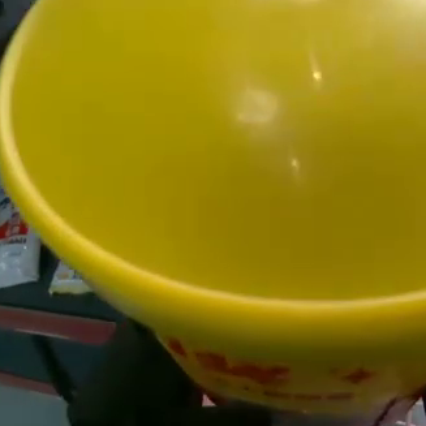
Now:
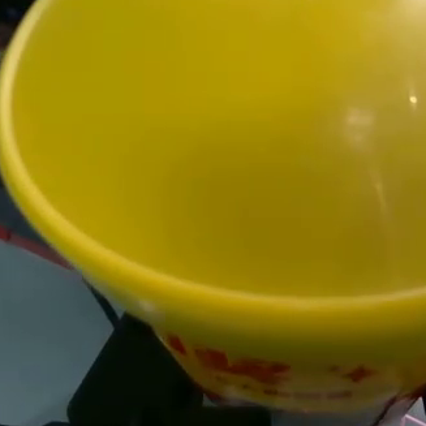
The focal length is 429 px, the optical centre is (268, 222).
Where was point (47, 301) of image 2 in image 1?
out of view
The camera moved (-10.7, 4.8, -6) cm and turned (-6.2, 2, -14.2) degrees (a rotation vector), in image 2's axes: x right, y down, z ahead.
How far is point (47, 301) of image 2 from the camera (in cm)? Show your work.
Same point in image 1: out of view, so can't triangulate
Depth ≈ 109.9 cm
